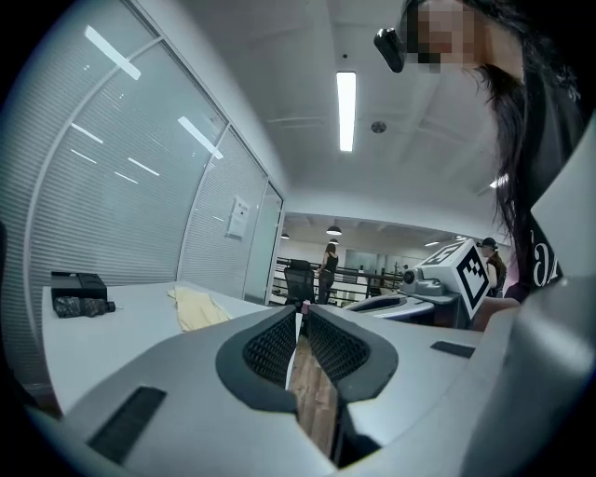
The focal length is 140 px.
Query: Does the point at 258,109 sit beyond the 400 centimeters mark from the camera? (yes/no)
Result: No
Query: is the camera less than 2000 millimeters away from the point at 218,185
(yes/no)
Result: Yes
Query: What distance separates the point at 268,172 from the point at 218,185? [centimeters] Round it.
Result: Approx. 113 centimeters
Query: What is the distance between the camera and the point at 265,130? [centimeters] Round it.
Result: Approx. 189 centimeters
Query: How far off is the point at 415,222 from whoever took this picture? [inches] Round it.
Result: Approx. 99 inches
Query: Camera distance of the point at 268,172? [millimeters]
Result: Approx. 2222 millimeters
